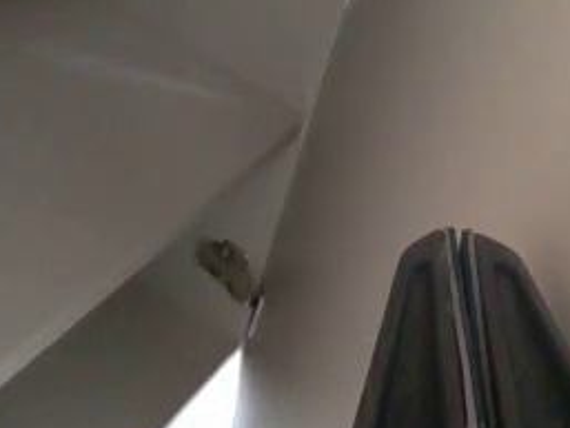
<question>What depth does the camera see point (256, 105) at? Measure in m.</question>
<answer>0.470 m.</answer>
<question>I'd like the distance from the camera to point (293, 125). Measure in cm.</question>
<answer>47.1 cm.</answer>
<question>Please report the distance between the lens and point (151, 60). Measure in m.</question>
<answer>0.481 m.</answer>
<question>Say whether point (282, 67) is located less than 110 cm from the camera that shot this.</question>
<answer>Yes.</answer>
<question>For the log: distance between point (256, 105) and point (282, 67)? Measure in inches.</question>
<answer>1.2 in.</answer>
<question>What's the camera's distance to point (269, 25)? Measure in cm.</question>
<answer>44.4 cm.</answer>
